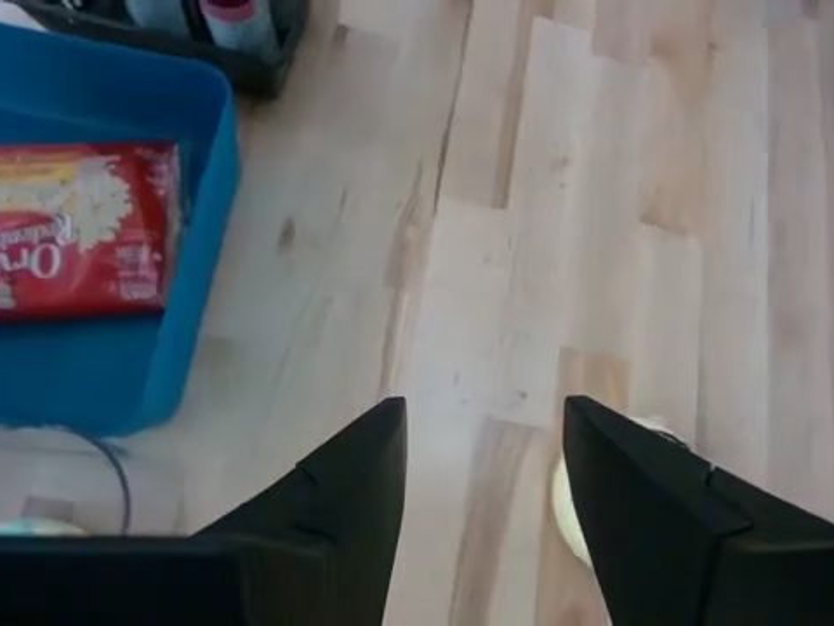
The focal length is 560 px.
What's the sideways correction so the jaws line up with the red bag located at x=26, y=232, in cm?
left: 22.0
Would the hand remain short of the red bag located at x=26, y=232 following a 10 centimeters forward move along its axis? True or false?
true
